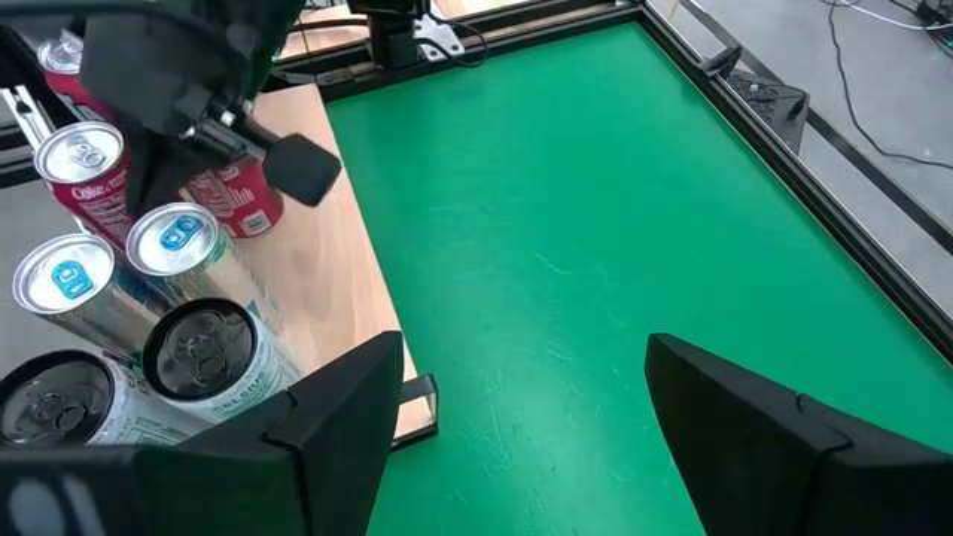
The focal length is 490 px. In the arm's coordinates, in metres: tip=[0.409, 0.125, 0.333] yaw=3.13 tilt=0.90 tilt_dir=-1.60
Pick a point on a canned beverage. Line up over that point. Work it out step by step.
Canned beverage: pixel (216, 365)
Going straight down, the gripper lands at: (486, 503)
Gap right in the picture ≈ -0.140 m
Gap up in the picture ≈ 0.041 m
Picture right, in the arm's axes = (cos(yaw), sin(yaw)) = (cos(3.13), sin(3.13)) = (-1.000, 0.012)
Picture up, in the arm's axes = (-sin(yaw), cos(yaw)) = (-0.012, -1.000)
Move = gap right × picture right + gap up × picture up = -0.140 × (-1.000, 0.012) + 0.041 × (-0.012, -1.000) = (0.140, -0.043) m
New position = tip + move = (0.409, 0.125) + (0.140, -0.043) = (0.549, 0.082) m
Distance to move = √(0.140² + (-0.043)²) = 0.146 m
Already lined up (within 0.02 m)? 0.146 ≥ 0.02, so no
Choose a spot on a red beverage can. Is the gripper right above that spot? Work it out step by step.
Red beverage can: pixel (81, 158)
Going straight down, the gripper lands at: (486, 503)
Gap right in the picture ≈ -0.283 m
Gap up in the picture ≈ 0.193 m
Picture right, in the arm's axes = (cos(yaw), sin(yaw)) = (cos(3.13), sin(3.13)) = (-1.000, 0.012)
Picture up, in the arm's axes = (-sin(yaw), cos(yaw)) = (-0.012, -1.000)
Move = gap right × picture right + gap up × picture up = -0.283 × (-1.000, 0.012) + 0.193 × (-0.012, -1.000) = (0.281, -0.196) m
New position = tip + move = (0.409, 0.125) + (0.281, -0.196) = (0.690, -0.071) m
Distance to move = √(0.281² + (-0.196)²) = 0.343 m
Lined up (within 0.02 m)? 0.343 ≥ 0.02, so no
